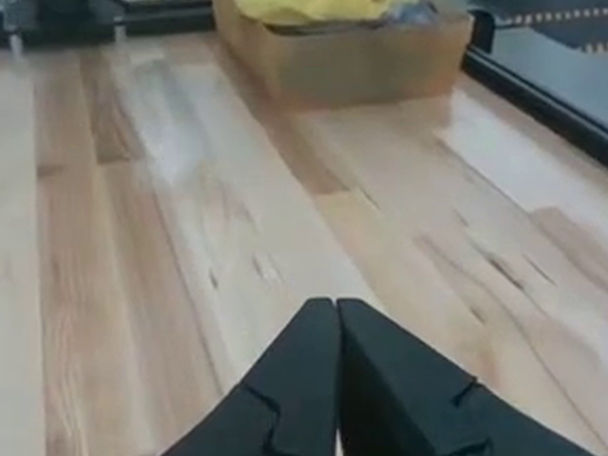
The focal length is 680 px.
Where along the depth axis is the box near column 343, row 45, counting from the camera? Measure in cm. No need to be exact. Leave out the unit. 55
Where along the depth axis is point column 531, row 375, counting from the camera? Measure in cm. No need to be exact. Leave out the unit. 33
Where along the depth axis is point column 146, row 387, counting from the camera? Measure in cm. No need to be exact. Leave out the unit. 31
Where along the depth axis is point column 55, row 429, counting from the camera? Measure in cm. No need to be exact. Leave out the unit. 29
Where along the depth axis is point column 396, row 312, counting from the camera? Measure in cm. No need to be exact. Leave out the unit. 36
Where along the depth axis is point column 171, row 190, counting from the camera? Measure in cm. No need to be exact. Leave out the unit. 46
